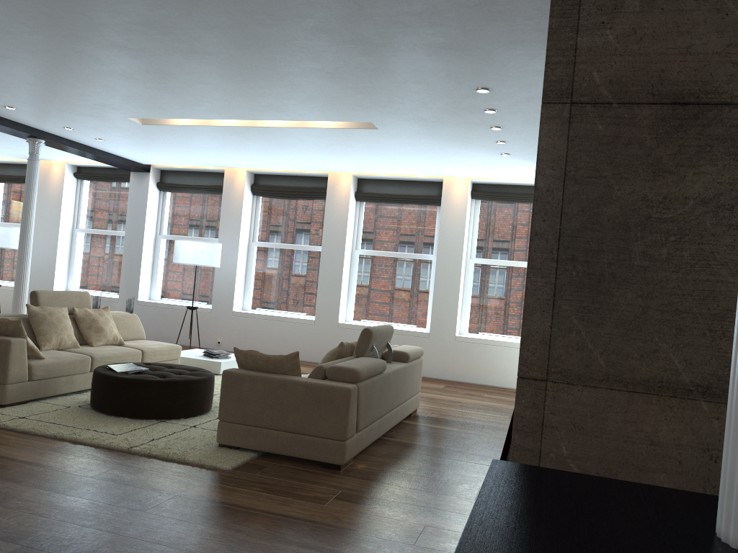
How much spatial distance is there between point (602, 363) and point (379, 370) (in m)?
2.99

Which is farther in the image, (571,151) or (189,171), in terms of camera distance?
(189,171)

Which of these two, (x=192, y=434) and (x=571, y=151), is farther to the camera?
(x=192, y=434)

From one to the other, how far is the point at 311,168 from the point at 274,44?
199 inches

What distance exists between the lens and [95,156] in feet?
32.4

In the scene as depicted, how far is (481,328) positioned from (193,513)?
6794mm

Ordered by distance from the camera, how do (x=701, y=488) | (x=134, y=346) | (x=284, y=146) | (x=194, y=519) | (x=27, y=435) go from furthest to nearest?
(x=284, y=146)
(x=134, y=346)
(x=27, y=435)
(x=194, y=519)
(x=701, y=488)

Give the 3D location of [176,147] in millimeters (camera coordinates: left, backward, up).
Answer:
(2727, -9039, 1830)

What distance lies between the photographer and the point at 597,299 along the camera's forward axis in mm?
2260

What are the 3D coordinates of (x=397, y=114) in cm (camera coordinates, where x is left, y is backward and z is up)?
(-28, -627, 159)

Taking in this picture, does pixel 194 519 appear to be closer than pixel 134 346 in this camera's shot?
Yes

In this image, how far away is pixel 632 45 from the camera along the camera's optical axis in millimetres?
2262

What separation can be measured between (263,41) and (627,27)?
3016 mm

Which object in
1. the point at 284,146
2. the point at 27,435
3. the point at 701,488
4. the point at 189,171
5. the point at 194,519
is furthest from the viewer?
the point at 189,171

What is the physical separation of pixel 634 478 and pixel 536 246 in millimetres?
871

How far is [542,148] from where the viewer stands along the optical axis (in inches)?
92.0

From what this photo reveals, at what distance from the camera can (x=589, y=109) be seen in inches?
90.3

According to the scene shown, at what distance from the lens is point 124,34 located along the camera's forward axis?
15.6 ft

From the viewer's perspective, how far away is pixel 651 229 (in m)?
2.22

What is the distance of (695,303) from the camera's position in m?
2.17

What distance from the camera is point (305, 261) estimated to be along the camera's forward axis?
10523 millimetres

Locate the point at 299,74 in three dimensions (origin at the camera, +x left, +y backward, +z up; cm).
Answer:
(58, -531, 168)

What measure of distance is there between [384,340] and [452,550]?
9.08 ft
